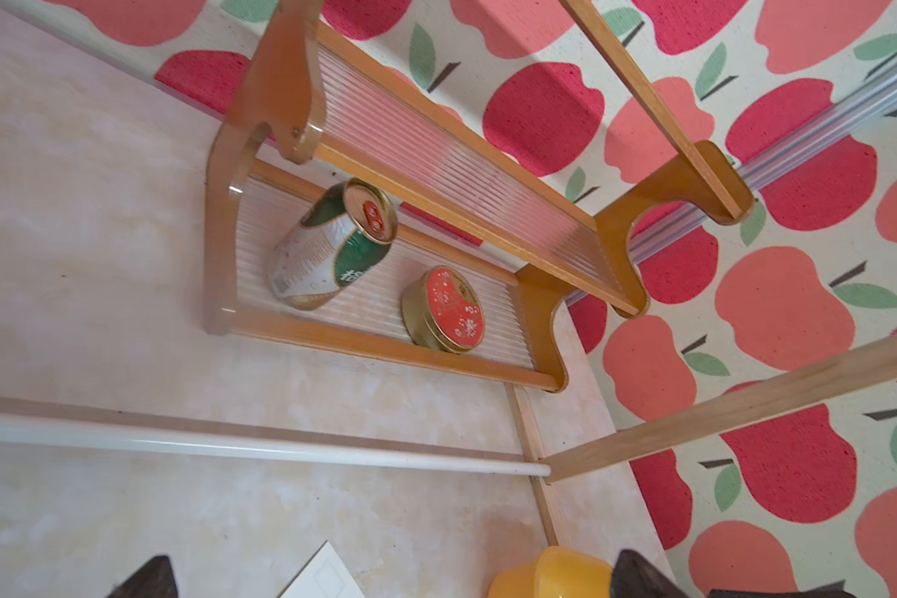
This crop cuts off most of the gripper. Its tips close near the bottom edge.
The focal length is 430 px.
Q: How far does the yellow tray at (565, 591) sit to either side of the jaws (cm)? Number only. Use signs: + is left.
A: -17.8
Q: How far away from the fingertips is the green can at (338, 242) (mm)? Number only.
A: 249
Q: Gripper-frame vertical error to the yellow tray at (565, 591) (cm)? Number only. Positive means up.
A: -32.9
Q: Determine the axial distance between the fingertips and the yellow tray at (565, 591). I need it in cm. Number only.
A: 21.3
